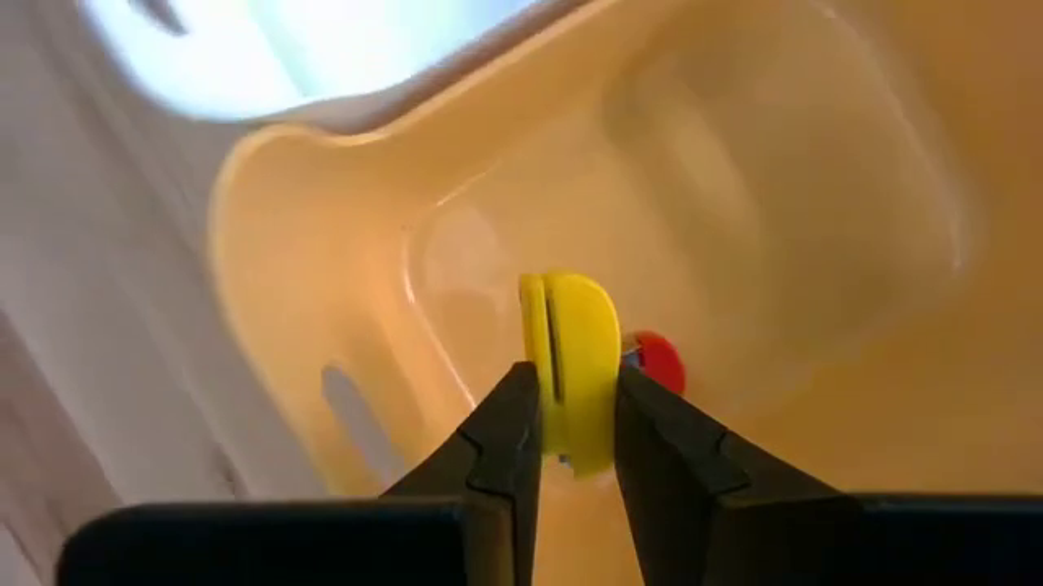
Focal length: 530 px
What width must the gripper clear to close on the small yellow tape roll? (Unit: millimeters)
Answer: 16 mm
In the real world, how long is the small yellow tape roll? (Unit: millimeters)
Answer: 38 mm
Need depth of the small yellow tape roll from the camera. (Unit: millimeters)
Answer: 97 mm
